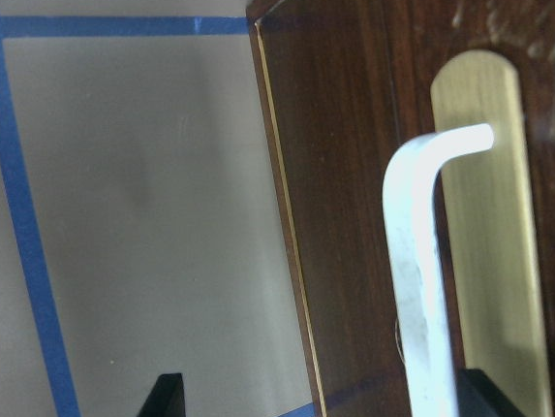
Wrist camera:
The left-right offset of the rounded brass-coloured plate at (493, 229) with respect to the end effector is 2.0in right.
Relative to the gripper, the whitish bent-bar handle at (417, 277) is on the right.
